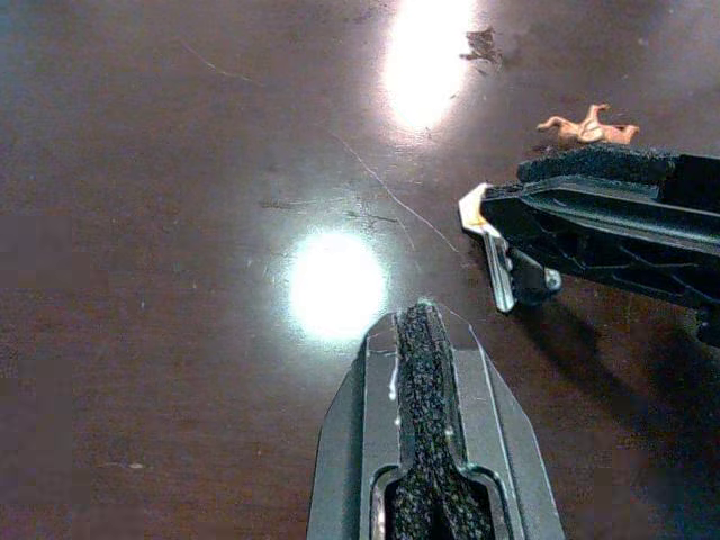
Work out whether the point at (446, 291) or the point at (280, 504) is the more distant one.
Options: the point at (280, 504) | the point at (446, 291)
the point at (446, 291)
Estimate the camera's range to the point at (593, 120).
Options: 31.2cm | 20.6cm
20.6cm
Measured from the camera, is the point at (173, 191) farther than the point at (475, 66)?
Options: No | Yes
No
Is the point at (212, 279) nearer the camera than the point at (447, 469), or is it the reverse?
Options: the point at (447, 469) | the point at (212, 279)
the point at (447, 469)
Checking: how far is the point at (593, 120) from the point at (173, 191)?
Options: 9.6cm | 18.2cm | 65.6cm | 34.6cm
18.2cm
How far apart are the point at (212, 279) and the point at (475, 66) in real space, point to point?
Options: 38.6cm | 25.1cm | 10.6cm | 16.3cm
16.3cm
